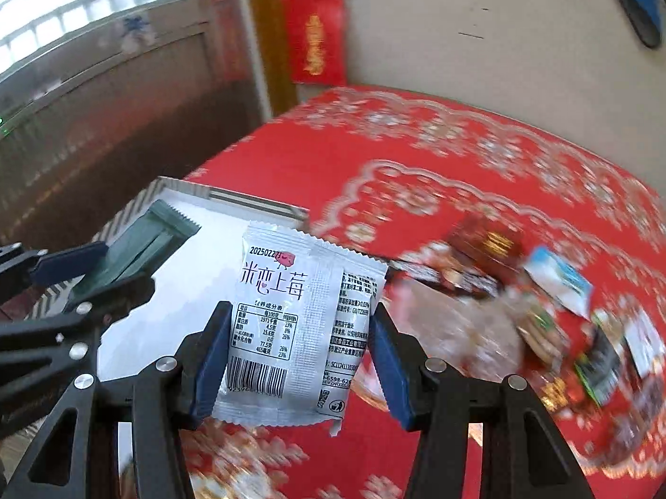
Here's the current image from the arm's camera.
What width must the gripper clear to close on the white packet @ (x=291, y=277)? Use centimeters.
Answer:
3.6 centimeters
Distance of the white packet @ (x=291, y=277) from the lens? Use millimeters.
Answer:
109 millimeters.
